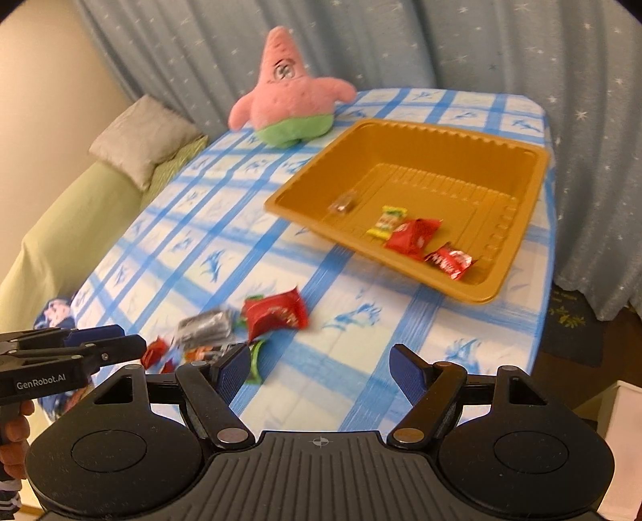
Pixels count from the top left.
**camera to point column 346, row 477 longer than camera to point column 364, row 136?**
nope

**Does the gap between the lens and point column 347, row 484 exceed 3 centimetres?**
yep

**Now find how far point column 527, row 175 is from point column 266, row 27. Measure in cm. Round it. Just the number.**
85

